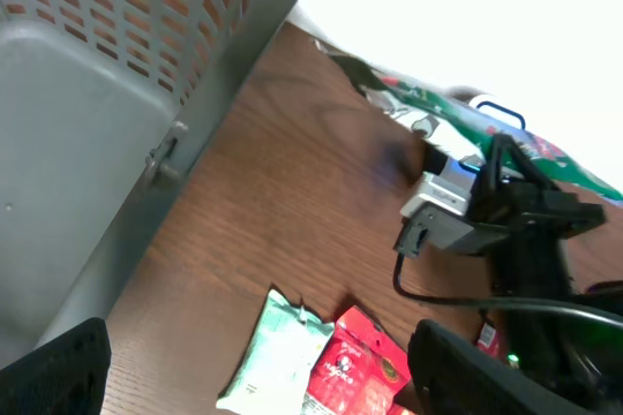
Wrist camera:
How far forward is the package located at (265, 392), measured from the fingertips along where the gripper points?
Answer: 0.188 m
Which way and how far, horizontally and vertically, to line the fingers up with the package located at (265, 392)?
Answer: 0.010 m to the right, 0.264 m down
Estimate depth: the mint-green packet located at (478, 126).
Answer: 0.337 m
Left of the end effector or right of it, where's the mint-green packet located at (478, 126)?
Answer: Right
